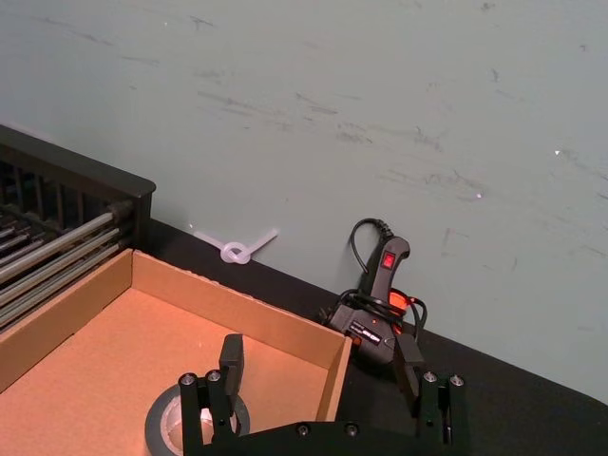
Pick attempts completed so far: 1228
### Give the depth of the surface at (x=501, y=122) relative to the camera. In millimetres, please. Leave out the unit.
283

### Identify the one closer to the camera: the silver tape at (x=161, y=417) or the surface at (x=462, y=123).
silver tape at (x=161, y=417)

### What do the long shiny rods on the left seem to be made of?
They seem to be made of metal.

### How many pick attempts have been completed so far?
So far, 1228 pick attempts have been completed.

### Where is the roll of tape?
Inside the open box

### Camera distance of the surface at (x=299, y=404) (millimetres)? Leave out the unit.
273

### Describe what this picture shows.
A black gripper is in front of an open cardboard box holding a roll of grey tape, with a dark corded tool, a knotted pale strip and some shiny rods nearby against a scuffed grey wall.

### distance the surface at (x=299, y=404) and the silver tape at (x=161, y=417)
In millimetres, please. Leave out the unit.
100

